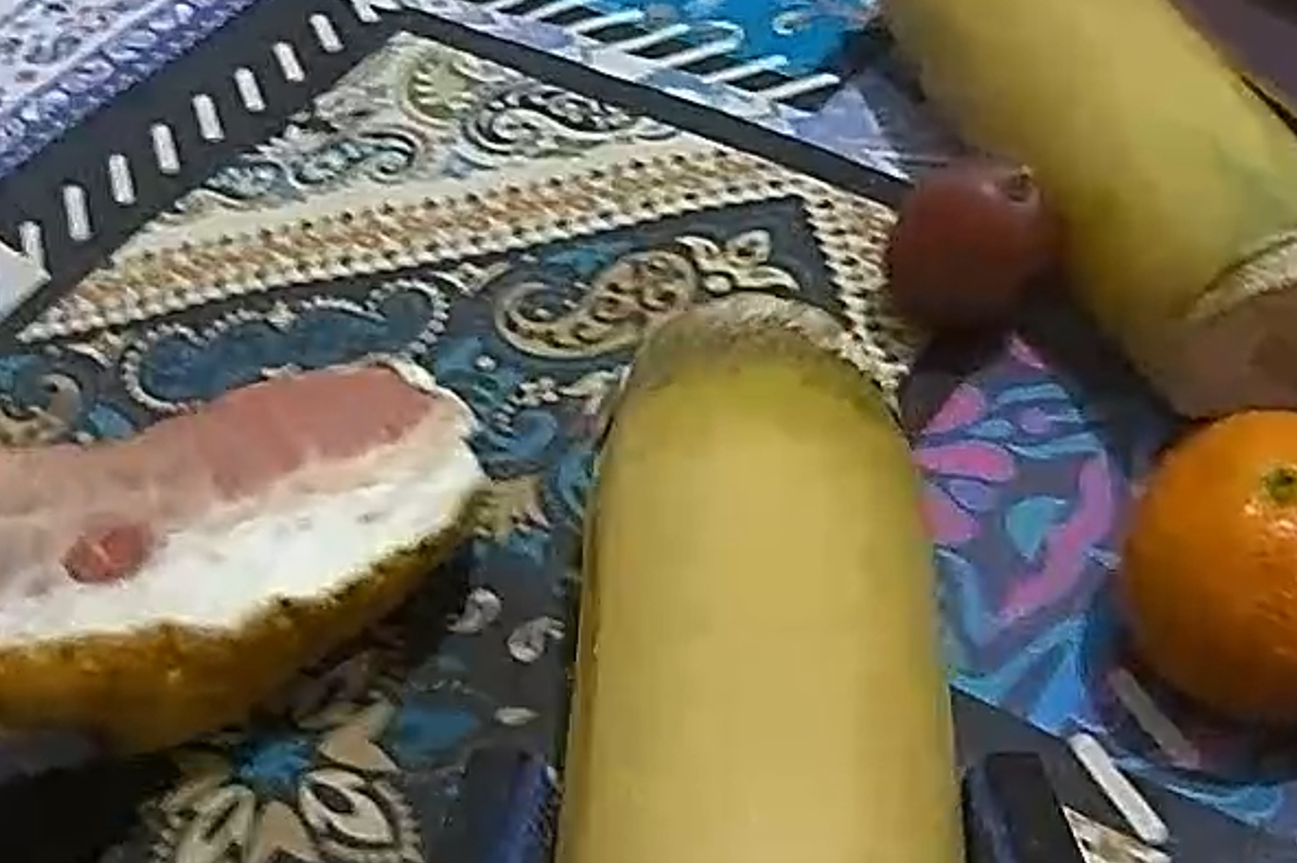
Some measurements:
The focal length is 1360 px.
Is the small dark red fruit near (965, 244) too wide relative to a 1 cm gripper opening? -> yep
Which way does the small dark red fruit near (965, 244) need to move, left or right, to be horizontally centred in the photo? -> left
